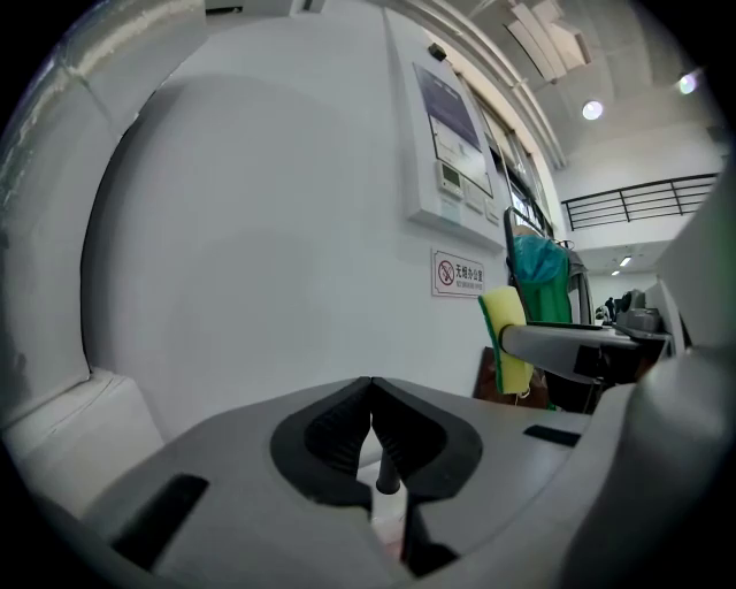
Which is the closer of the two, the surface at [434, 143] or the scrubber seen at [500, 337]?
scrubber seen at [500, 337]

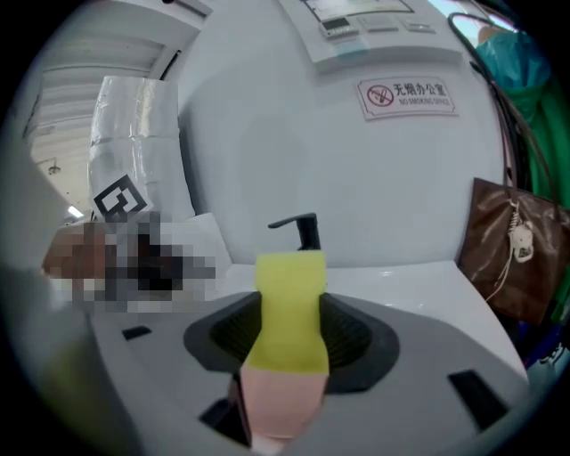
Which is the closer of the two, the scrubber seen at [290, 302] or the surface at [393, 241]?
scrubber seen at [290, 302]

